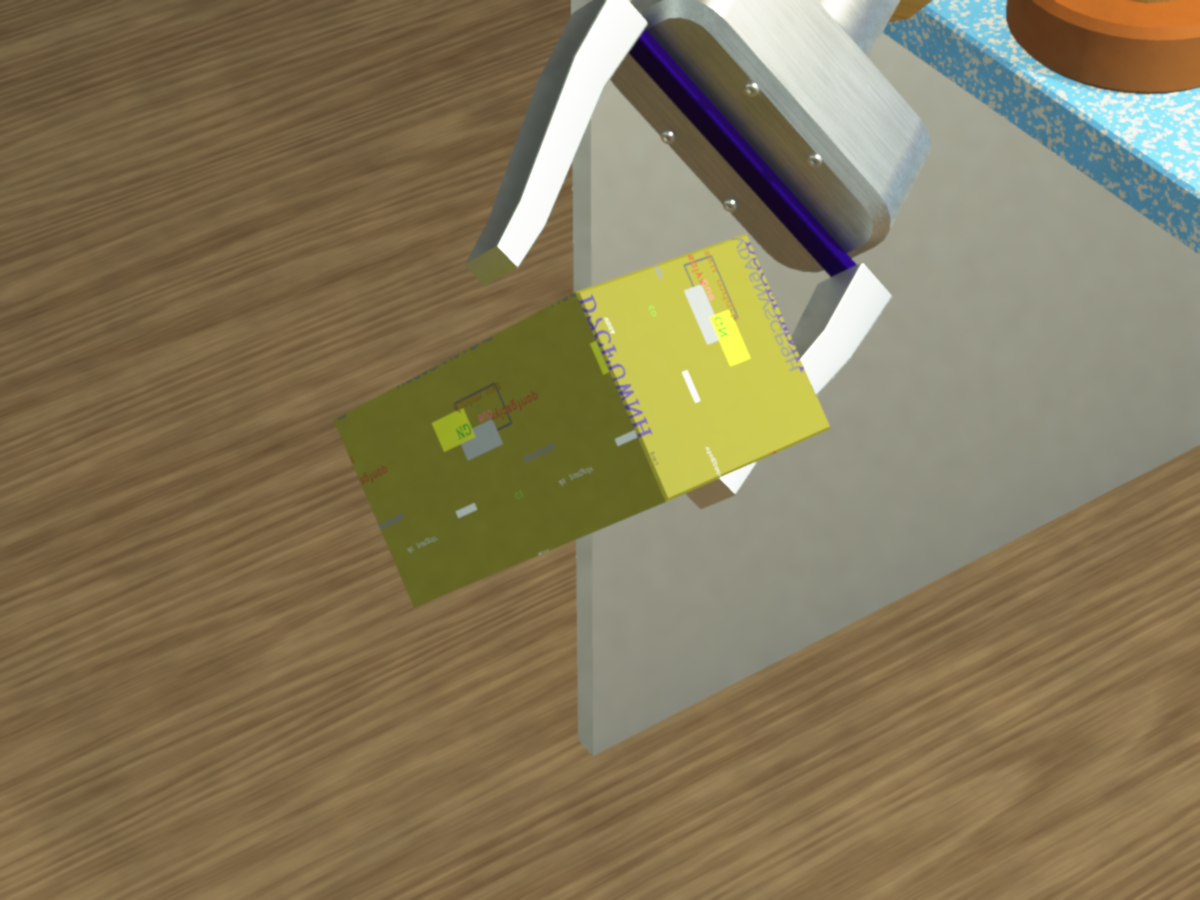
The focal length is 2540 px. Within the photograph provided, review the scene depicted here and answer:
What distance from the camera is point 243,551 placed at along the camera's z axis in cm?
203.6

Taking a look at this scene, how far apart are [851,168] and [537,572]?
1162 mm

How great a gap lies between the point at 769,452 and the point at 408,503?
12.0 cm

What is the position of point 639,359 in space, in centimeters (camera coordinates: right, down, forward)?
(1.1, -2.6, 73.6)

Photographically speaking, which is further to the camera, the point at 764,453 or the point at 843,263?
the point at 843,263

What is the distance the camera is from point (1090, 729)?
6.206 feet

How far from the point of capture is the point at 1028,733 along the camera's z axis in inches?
74.35

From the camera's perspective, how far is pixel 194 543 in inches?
80.43

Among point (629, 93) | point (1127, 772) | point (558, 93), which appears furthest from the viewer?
point (1127, 772)

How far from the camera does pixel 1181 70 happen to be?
1135mm

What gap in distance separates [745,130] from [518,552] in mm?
194

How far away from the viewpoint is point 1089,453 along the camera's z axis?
203.8 cm

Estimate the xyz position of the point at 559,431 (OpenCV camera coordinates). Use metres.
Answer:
(-0.012, -0.005, 0.748)

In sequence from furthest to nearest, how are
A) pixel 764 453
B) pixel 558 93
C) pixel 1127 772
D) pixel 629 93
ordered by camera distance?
pixel 1127 772, pixel 629 93, pixel 558 93, pixel 764 453

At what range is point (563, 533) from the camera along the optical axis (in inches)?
29.86

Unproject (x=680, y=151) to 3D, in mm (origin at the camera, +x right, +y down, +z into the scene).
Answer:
(29, -106, 902)

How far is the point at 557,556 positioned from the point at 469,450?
49.54 inches

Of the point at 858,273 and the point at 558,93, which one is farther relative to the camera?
the point at 858,273

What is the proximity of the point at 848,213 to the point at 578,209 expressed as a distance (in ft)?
2.229

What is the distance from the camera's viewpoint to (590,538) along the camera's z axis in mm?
1729

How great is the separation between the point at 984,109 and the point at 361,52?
1.024 metres

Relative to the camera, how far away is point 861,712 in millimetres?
1904
